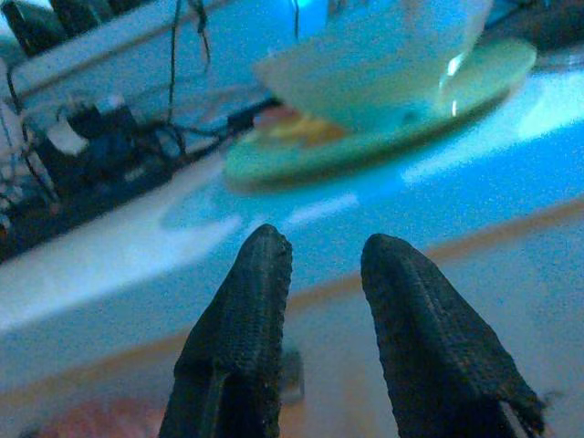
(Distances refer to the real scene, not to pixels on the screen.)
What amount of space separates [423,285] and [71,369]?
0.726ft

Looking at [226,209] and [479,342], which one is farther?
[226,209]

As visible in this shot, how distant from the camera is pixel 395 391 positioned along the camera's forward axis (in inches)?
2.96

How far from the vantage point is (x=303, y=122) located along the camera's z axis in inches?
10.73

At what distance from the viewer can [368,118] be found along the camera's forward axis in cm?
20.9

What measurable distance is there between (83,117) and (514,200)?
0.608 meters

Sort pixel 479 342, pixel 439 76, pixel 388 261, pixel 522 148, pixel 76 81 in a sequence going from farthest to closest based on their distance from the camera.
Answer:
pixel 76 81 → pixel 439 76 → pixel 522 148 → pixel 388 261 → pixel 479 342

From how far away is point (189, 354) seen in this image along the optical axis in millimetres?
65

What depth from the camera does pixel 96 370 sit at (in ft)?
0.699

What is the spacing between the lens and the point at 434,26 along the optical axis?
0.566 feet

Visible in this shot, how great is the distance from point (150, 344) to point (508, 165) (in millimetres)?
196

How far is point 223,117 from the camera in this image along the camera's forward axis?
0.618 metres

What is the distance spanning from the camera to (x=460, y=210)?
157mm

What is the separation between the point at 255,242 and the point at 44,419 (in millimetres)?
242

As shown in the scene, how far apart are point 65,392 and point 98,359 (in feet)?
0.137

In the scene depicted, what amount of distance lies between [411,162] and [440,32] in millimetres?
69

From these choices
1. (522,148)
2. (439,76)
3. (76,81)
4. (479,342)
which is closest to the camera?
(479,342)

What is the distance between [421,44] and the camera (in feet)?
0.581

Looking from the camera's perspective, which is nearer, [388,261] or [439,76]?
[388,261]

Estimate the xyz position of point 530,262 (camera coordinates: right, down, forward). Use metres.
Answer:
(0.117, 0.019, 0.178)

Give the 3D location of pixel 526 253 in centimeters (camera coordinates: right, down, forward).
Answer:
(11.3, 1.5, 17.5)

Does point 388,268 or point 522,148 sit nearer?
point 388,268

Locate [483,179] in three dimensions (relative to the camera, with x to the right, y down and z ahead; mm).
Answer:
(79, -18, 151)
